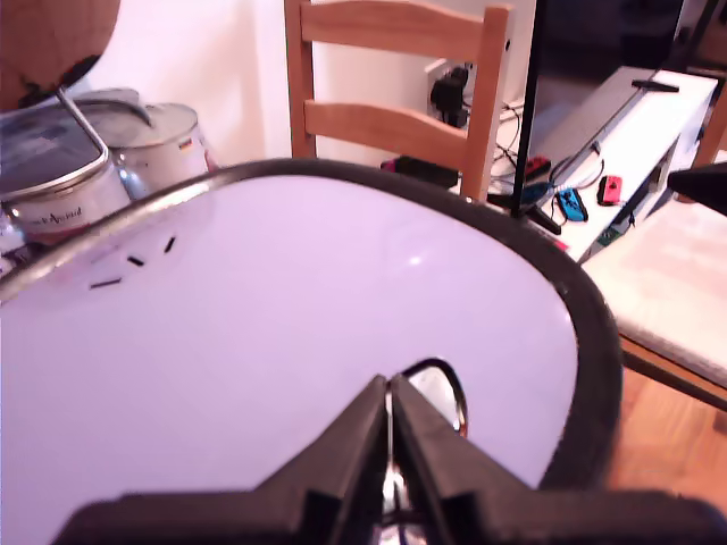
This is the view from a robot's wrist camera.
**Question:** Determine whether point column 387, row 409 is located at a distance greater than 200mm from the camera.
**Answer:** No

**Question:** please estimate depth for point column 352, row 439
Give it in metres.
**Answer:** Estimated at 0.096m.

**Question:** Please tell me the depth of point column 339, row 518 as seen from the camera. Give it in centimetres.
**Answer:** The camera is 7.2cm from point column 339, row 518.

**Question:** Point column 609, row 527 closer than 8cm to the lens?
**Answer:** Yes

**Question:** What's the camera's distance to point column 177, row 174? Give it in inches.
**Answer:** Depth: 22.1in.

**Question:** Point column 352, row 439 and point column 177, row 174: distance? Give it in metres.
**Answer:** approx 0.527m

